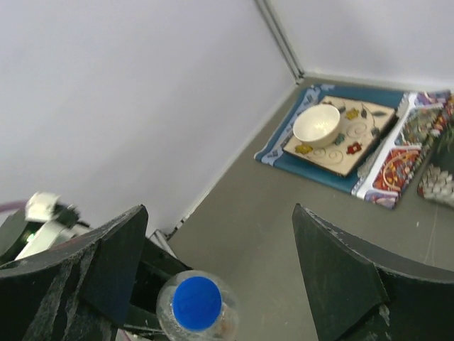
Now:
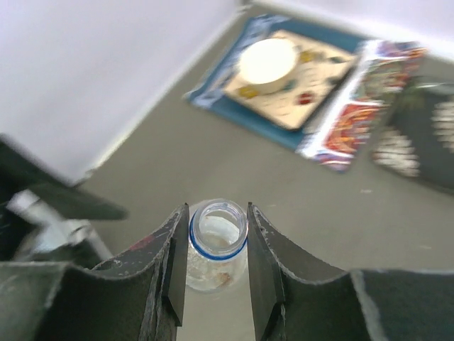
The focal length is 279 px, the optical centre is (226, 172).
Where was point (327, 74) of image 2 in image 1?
[370, 126]
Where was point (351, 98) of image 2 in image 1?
[395, 144]
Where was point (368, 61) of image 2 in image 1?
[407, 111]
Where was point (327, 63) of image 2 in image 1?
[369, 118]
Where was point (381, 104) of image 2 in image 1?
[421, 146]
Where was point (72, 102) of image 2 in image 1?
[170, 169]
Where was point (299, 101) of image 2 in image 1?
[348, 151]
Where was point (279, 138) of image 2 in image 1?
[332, 183]
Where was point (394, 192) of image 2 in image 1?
[444, 222]
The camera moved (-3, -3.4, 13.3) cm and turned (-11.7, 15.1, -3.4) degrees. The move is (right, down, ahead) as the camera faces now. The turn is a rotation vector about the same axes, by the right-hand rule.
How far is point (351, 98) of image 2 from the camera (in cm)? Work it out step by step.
Same point in image 1: (395, 144)
Lens distortion: small
Corrected for the turn = (395, 144) rotated by (11.7, -15.1, 3.4) degrees = (313, 98)
Parallax in x = 313 - 351 = -38 px
Pixels from centre = 313 - 226 = 87 px
Depth = (focal length × move right - pixels from centre × move ahead) / parallax = (279 × (-3) - 87 × 13.3) / (-38) = (-837 - 1157.1) / (-38) = -1994.1 / (-38) = 52.5 cm
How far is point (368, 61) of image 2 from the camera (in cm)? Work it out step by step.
Same point in image 1: (407, 111)
Lens distortion: small
Corrected for the turn = (407, 111) rotated by (11.7, -15.1, 3.4) degrees = (328, 68)
Parallax in x = 328 - 368 = -40 px
Pixels from centre = 328 - 226 = 102 px
Depth = (focal length × move right - pixels from centre × move ahead) / parallax = (279 × (-3) - 102 × 13.3) / (-40) = (-837 - 1356.6) / (-40) = -2193.6 / (-40) = 54.8 cm
